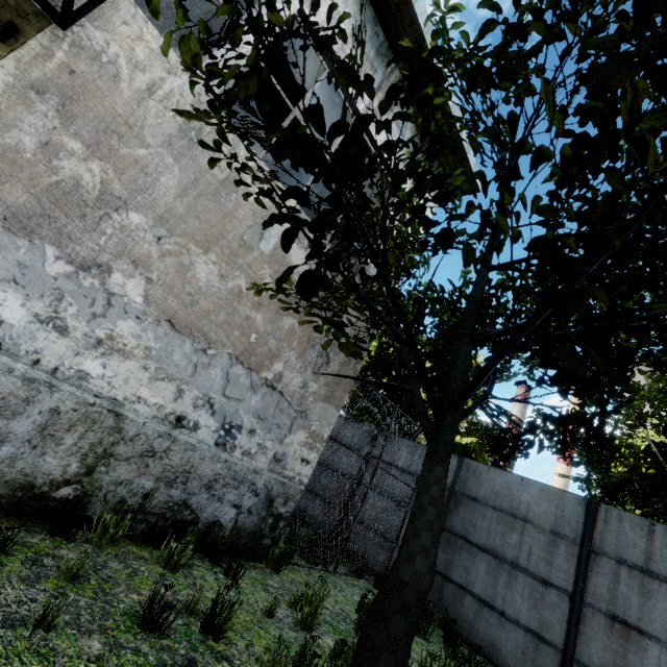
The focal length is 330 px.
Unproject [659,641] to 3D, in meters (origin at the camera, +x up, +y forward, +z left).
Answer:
(-5.22, 5.65, -5.52)

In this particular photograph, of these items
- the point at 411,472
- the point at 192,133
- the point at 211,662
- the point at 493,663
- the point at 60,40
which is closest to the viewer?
the point at 211,662

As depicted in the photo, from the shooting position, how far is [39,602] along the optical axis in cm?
257

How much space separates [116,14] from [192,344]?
3906mm

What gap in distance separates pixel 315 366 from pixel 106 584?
3.98 meters

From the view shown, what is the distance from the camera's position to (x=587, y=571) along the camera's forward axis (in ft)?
21.5

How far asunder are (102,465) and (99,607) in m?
1.56

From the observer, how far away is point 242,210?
5.02 metres

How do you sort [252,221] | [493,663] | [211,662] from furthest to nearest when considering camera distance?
[493,663] > [252,221] > [211,662]

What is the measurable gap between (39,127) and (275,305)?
3384mm

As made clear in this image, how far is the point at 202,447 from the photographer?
4.83 metres

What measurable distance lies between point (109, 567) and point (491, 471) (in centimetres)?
817

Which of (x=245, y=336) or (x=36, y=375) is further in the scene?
(x=245, y=336)

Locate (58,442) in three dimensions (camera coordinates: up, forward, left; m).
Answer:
(-1.20, 3.68, 3.03)

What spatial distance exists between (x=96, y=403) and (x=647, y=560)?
9527 millimetres

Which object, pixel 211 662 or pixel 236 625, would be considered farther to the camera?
pixel 236 625

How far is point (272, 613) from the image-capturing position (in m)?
4.10

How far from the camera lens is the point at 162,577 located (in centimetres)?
375

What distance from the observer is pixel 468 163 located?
8.54 metres

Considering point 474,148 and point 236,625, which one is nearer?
point 474,148

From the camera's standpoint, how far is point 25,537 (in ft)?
10.6

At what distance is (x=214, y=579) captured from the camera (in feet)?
14.1

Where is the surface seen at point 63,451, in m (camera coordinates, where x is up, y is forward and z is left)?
(-1.32, 3.71, 3.01)
